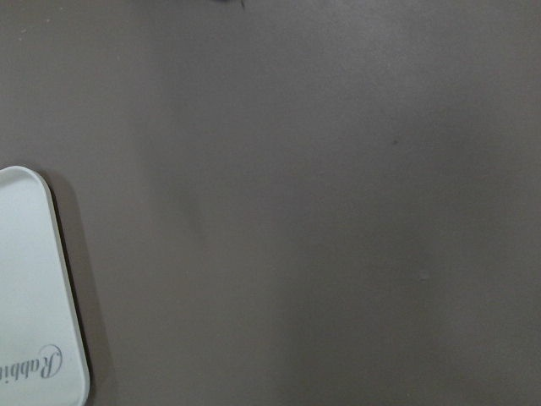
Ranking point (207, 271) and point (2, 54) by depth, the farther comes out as point (2, 54).
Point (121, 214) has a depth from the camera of 33 centimeters.
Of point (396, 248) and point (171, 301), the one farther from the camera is point (171, 301).
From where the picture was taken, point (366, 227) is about 27 centimeters away.
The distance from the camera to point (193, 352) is 31 centimeters.
